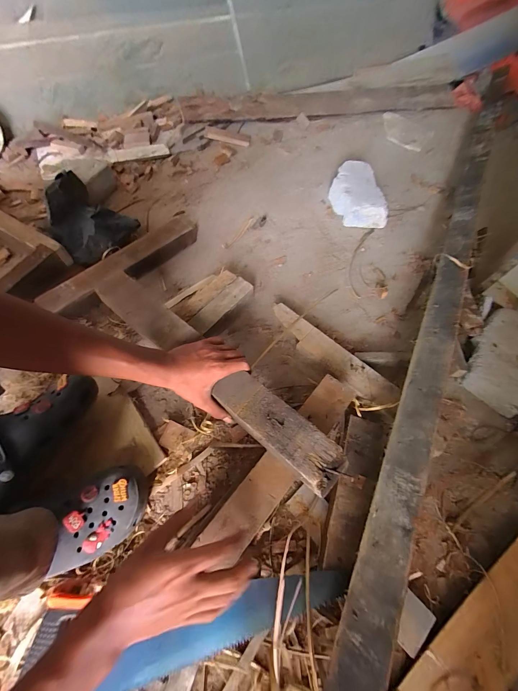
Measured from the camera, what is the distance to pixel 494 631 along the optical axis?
38.7 cm

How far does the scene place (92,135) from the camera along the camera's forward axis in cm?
89.4

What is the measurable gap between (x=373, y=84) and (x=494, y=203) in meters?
0.712

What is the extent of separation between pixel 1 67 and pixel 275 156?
2.770 ft

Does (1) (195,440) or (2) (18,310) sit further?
(1) (195,440)

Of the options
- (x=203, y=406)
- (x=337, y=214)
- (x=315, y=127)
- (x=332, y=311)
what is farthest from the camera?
(x=315, y=127)

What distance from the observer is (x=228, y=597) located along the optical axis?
0.985ft

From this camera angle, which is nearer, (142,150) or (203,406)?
(203,406)

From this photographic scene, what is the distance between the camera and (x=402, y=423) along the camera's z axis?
1.416 feet

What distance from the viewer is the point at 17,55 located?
835mm

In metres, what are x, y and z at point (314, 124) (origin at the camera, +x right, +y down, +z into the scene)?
(0.204, -0.807, 1.033)

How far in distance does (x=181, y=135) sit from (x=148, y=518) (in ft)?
3.563

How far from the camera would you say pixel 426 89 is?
1.135 metres

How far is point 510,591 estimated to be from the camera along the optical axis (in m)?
0.405

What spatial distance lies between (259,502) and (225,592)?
0.116m

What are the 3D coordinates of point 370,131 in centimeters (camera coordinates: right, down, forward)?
(39.8, -76.3, 100.9)

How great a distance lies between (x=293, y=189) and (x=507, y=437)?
0.819 metres

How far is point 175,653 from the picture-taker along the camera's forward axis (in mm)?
353

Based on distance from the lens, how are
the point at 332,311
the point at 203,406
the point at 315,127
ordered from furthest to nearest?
the point at 315,127
the point at 332,311
the point at 203,406

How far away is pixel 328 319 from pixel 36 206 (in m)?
0.843

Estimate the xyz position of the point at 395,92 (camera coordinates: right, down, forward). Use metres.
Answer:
(0.530, -0.979, 1.096)

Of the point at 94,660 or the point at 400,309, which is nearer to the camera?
the point at 94,660

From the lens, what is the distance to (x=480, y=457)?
51.2 centimetres
